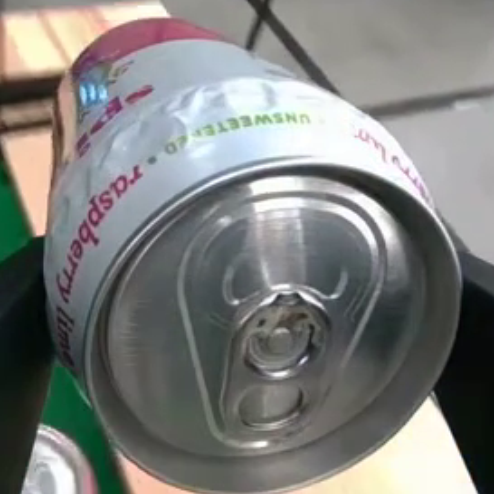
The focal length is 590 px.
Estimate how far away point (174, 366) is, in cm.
8.1
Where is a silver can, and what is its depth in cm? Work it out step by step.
Position in the image: (254, 274)
Opposite edges: (48, 245), (459, 276)
Apparent span = sqrt((459 - 48)^2 + (276 - 245)^2) = 412 px
Real span ≈ 5.8 cm
Depth = focal length * real span / apparent span = 590 * 5.8 / 412 = 8.3 cm
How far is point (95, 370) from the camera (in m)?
0.077
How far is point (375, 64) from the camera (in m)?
2.188
